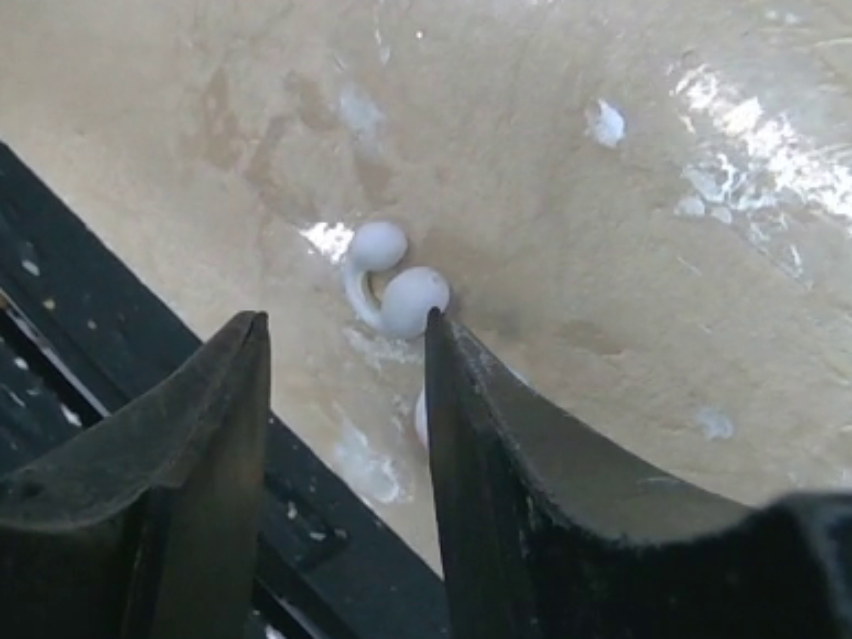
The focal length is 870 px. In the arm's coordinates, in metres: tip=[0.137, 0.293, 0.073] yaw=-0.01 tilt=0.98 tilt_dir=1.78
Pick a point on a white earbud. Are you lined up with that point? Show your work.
White earbud: pixel (414, 291)
Where the gripper would land, going straight down: (417, 320)
Offset right in the image ≈ 0.000 m
Offset up in the image ≈ 0.006 m
Image right, in the arm's axes = (cos(yaw), sin(yaw)) = (cos(-0.01), sin(-0.01)) = (1.000, -0.010)
Image up, in the arm's axes = (-sin(yaw), cos(yaw)) = (0.010, 1.000)
Move = offset right · image right + offset up · image up = 0.000 · (1.000, -0.010) + 0.006 · (0.010, 1.000) = (0.000, 0.006) m
Target = tip + move = (0.137, 0.293) + (0.000, 0.006) = (0.137, 0.299) m
Distance to move = √(0.000² + 0.006²) = 0.006 m
Lined up (within 0.02 m)? 0.006 < 0.02, so yes
